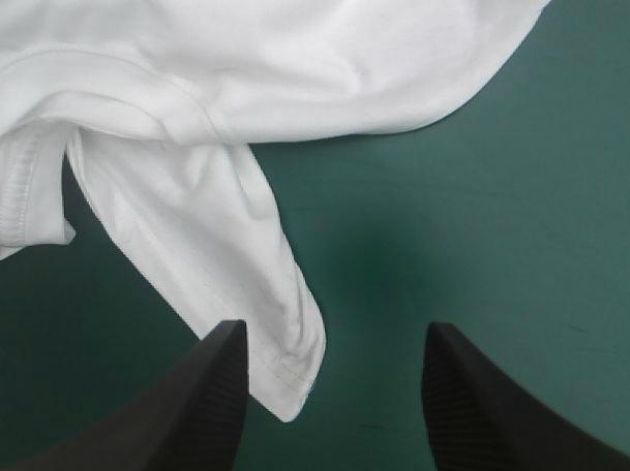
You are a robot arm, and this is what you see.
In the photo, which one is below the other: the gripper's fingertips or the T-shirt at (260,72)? the gripper's fingertips
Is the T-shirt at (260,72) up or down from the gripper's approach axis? up
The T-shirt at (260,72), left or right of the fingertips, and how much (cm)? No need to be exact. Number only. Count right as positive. -4
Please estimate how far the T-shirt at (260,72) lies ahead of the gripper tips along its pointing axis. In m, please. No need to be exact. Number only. 0.15
